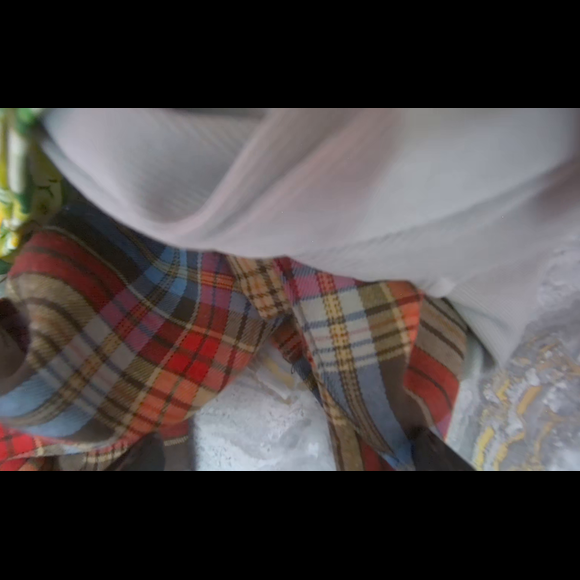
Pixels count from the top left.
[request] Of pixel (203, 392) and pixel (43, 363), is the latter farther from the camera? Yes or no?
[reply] No.
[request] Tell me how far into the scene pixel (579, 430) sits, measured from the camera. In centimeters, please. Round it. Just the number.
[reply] 10
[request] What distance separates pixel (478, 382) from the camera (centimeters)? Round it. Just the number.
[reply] 11
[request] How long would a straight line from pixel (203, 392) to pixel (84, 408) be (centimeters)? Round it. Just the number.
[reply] 4
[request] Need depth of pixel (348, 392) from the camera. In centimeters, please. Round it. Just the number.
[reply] 8
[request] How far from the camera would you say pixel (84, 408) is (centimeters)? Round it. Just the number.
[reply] 8
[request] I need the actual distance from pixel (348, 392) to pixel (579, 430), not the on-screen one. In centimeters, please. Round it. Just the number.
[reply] 10
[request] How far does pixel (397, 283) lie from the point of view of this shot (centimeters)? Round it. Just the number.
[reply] 8
